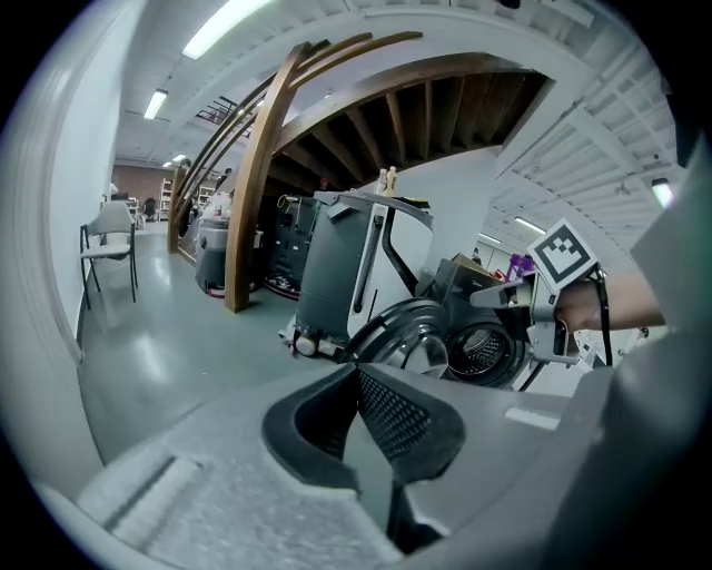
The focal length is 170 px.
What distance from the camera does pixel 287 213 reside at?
59.32 inches

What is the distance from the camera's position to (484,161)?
1.509 metres

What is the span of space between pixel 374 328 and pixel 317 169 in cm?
160.9

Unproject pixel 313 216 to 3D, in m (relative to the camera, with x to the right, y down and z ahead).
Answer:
(-0.378, -0.612, 1.443)

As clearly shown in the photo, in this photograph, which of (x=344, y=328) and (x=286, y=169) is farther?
(x=286, y=169)

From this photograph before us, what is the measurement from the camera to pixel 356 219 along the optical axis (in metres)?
0.814

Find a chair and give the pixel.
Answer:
(111, 239)

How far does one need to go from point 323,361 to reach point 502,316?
1.065 m

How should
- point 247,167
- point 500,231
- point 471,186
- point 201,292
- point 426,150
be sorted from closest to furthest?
point 247,167 < point 201,292 < point 426,150 < point 471,186 < point 500,231

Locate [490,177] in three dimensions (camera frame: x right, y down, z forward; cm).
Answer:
(170.1, -134.2, 156.8)

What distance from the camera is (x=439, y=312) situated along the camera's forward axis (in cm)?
56.8

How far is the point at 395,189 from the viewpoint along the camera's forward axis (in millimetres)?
1875

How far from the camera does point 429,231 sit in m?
0.843

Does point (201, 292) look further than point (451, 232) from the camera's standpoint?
No

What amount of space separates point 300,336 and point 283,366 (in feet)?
0.722

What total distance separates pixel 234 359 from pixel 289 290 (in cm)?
91.4

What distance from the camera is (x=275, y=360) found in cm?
95.4

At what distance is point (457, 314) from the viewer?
26.65 inches
